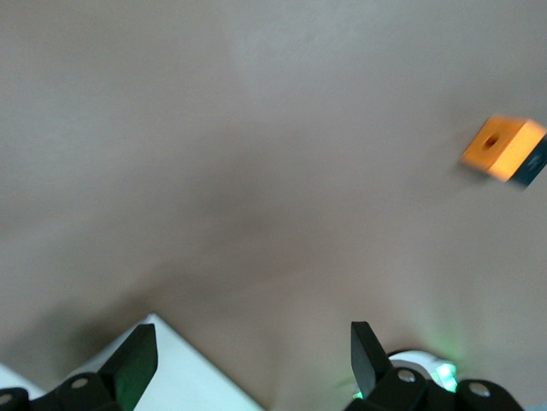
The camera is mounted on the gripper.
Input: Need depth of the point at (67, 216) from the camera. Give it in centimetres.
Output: About 53.2 cm.
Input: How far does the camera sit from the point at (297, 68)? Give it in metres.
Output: About 0.464 m.
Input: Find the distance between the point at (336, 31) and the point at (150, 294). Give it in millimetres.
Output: About 519 mm.
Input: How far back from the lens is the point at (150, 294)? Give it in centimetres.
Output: About 58.8 cm.
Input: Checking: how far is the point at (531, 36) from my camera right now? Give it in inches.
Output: About 18.0 in.
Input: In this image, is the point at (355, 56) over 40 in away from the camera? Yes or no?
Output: No.
